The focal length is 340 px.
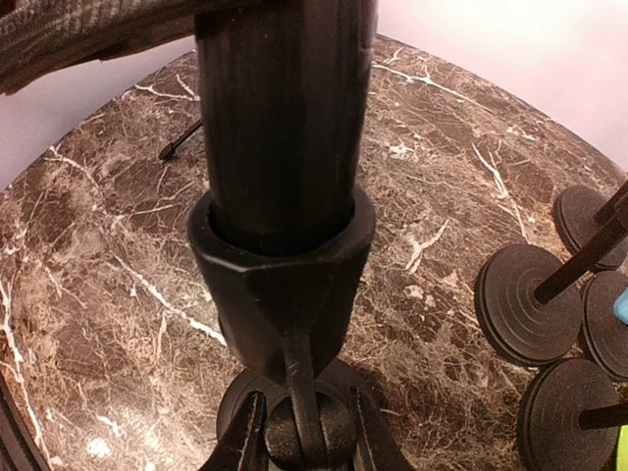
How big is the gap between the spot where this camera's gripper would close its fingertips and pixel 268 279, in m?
0.053

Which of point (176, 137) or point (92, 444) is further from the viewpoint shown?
point (176, 137)

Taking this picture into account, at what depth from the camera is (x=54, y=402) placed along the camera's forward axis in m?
0.210

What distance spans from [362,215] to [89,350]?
278mm

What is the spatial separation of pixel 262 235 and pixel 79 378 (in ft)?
0.892

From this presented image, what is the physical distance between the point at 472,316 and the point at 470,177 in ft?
0.504

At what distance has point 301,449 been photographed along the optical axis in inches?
2.68

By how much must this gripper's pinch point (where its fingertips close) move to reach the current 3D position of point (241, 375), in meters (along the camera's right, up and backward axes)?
(-0.044, -0.045, -0.125)

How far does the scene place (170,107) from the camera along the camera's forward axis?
40.1cm

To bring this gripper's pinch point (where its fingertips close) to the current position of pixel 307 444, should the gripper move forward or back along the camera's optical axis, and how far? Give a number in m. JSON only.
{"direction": "back", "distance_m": 0.026}

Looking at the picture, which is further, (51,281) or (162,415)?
(51,281)

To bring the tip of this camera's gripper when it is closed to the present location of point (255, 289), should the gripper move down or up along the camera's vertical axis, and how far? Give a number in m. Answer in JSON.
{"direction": "up", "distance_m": 0.041}

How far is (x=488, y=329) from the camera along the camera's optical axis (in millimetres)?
231

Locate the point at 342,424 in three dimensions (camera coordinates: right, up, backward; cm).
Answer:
(0.9, -4.6, -7.2)

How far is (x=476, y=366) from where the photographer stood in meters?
0.225

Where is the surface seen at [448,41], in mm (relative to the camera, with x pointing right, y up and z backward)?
(233, 315, -448)

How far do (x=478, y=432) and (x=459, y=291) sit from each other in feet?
0.381

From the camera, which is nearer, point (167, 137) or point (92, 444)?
point (92, 444)

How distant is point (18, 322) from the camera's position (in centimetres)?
24.7

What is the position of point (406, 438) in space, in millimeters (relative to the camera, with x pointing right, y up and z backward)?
(72, -143, -202)

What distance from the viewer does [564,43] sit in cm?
31.4

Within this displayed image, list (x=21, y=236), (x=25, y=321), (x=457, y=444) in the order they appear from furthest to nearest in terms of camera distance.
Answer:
(x=21, y=236) → (x=25, y=321) → (x=457, y=444)

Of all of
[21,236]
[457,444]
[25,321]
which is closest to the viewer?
[457,444]

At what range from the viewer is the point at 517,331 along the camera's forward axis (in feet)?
0.723

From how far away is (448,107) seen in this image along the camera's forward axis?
38.5 cm

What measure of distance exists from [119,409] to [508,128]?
0.520 metres

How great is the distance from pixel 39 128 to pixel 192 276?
38.2 cm
